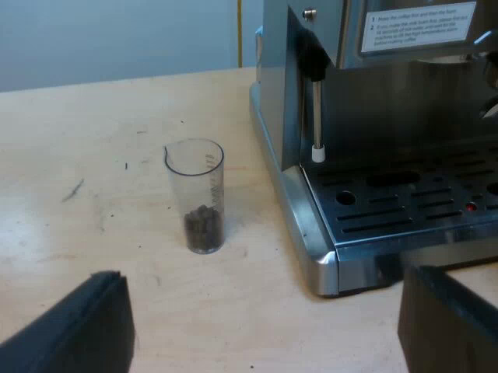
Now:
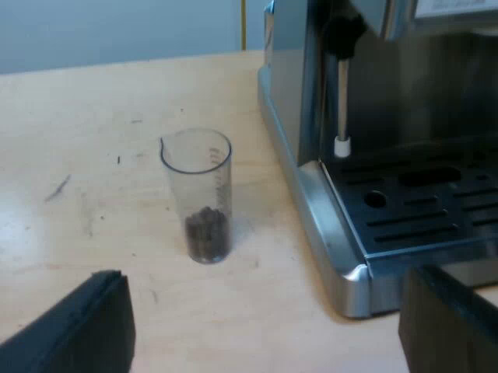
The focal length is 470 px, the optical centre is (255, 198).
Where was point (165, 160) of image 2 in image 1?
[168, 165]
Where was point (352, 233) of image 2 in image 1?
[325, 226]
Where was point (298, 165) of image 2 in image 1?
[282, 170]
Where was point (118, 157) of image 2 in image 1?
[126, 163]
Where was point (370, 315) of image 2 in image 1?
[339, 293]
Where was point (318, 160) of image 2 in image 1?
[299, 165]
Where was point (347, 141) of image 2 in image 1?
[322, 149]
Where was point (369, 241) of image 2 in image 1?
[339, 232]
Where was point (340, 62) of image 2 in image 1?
[314, 83]
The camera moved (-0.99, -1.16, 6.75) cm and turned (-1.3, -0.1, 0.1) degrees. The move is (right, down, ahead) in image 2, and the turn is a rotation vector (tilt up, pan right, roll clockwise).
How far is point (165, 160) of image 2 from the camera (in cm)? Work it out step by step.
Match in image 1: (168, 165)
Lens distortion: small
Without the rotation = (168, 165) rotated by (1.3, 0.1, -0.1) degrees = (169, 154)
Shift in y = 154 - 160 = -6 px, too small to triangulate
Estimated depth ≈ 34.4 cm
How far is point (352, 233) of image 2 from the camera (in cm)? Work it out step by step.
Match in image 1: (325, 226)
Lens distortion: small
Without the rotation = (325, 226) rotated by (1.3, 0.1, -0.1) degrees = (326, 215)
Shift in x = 326 - 352 = -26 px
Pixels from centre = 326 - 255 = 71 px
Depth = (focal length · move right - pixels from centre · move ahead) / shift = (470 · (-0.99) - 71 · 6.75) / (-26) = (-465.3 - 479.25) / (-26) = -944.55 / (-26) = 36.3 cm
